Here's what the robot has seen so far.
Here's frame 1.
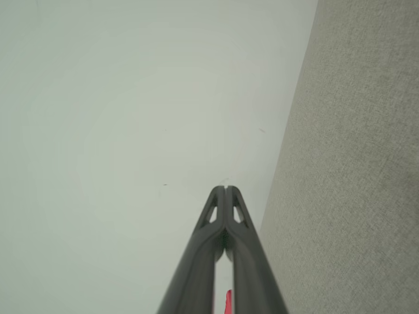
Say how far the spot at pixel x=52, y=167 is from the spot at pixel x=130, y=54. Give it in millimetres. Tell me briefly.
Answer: Approximately 348 mm.
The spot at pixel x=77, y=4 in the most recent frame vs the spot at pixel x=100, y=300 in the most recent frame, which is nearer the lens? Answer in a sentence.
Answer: The spot at pixel x=77, y=4 in the most recent frame is nearer the lens.
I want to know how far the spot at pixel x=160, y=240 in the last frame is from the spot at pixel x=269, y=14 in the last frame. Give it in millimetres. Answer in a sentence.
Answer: That's roughly 614 mm.
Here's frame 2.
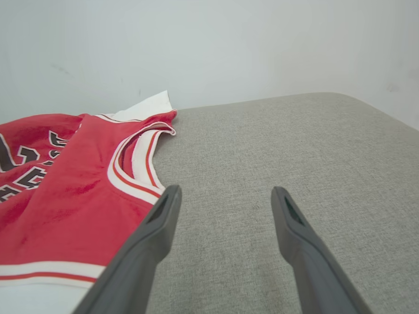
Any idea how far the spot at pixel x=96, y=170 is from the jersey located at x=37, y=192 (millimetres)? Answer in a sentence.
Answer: My estimate is 55 mm.
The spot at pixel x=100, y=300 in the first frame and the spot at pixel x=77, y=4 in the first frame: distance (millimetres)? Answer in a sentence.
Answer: I'd say 772 mm.
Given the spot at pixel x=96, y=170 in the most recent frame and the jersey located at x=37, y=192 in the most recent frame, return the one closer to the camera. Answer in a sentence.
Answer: The nearer one is the jersey located at x=37, y=192 in the most recent frame.
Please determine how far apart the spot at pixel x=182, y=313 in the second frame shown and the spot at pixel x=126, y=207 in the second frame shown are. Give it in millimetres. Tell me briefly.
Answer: About 97 mm apart.
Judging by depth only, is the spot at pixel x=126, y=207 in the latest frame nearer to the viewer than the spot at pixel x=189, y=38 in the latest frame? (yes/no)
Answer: Yes
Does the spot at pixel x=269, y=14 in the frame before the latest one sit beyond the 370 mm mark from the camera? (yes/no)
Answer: Yes
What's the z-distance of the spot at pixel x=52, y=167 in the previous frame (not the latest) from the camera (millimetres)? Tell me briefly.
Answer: About 606 mm.
